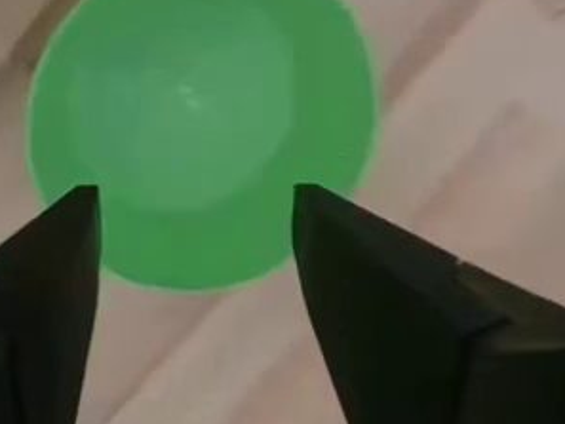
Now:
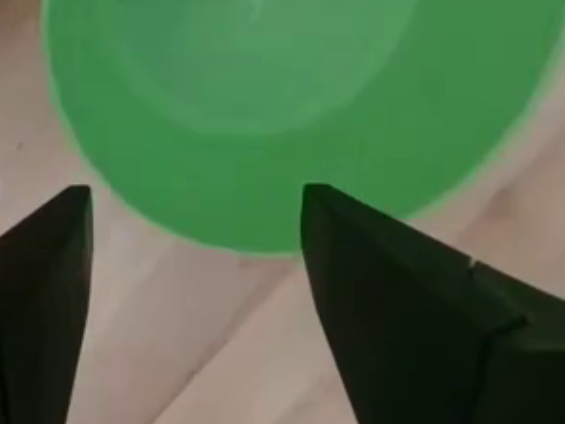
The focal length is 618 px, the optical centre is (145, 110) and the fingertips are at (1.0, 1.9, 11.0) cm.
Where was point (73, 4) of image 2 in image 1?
[47, 107]
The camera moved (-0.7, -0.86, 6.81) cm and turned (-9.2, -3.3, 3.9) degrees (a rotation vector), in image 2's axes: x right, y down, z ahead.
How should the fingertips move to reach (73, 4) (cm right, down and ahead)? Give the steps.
In image 1: (47, 107)
Lens distortion: small
With the camera's turn undone = (47, 107) rotated by (9.2, 3.3, -3.9) degrees = (79, 13)
Parallax in y = 13 - 4 = 9 px, too small to triangulate
Depth by eye ~ 14.8 cm
Right of the camera = (x - centre x) * depth / focal length = (73 - 145) * 14.8 / 618 = -1.7 cm
Down from the camera = (y - centre y) * depth / focal length = (4 - 110) * 14.8 / 618 = -2.5 cm
Offset = (right, down, depth) - fingertips = (-1.7, -2.5, 14.8) - (1.0, 1.9, 11.0) = (-2.7, -4.4, 3.8) cm
Between the fingers? no
